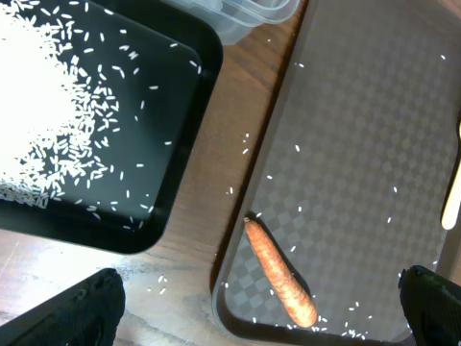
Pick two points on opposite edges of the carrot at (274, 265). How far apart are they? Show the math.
True size ≈ 12.5 cm
Opposite edges: (247, 218), (310, 325)
Size in pixels = √((310 − 247)² + (325 − 218)²) = 124 px
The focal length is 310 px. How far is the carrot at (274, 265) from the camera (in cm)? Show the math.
Depth = focal length × true size ÷ size in pixels = 310 × 12.5 ÷ 124 = 31.2 cm
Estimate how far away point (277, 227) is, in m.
0.314
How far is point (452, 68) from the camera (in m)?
0.383
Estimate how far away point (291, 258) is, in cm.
32.3
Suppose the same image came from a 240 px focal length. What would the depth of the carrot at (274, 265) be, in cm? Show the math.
Depth = focal length × true size ÷ size in pixels = 240 × 12.5 ÷ 124 = 24.2 cm
